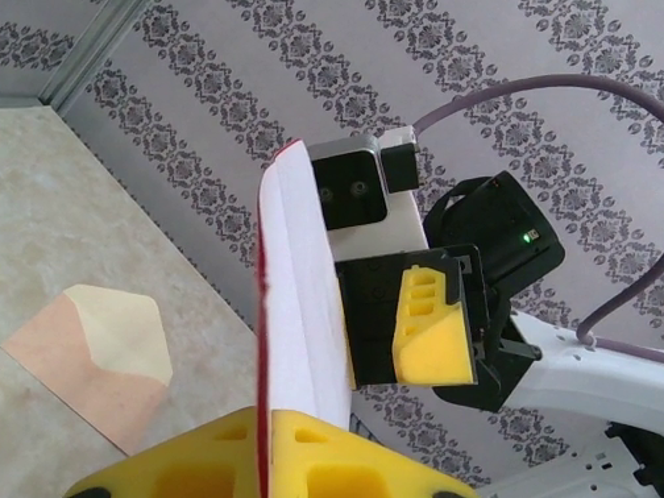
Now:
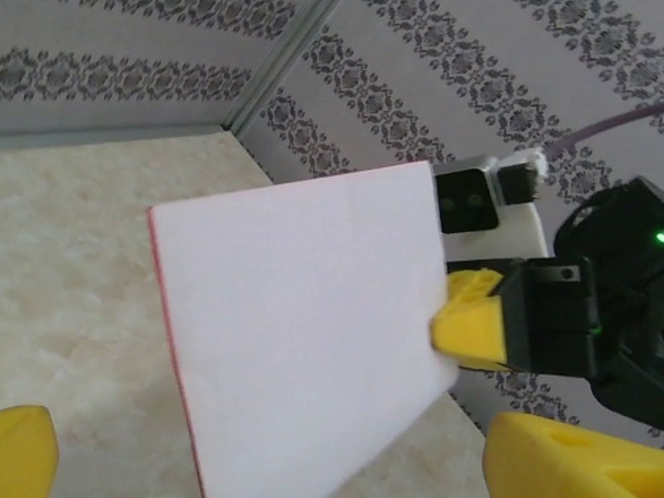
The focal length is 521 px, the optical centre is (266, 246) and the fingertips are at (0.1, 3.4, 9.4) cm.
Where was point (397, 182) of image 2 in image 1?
[291, 170]
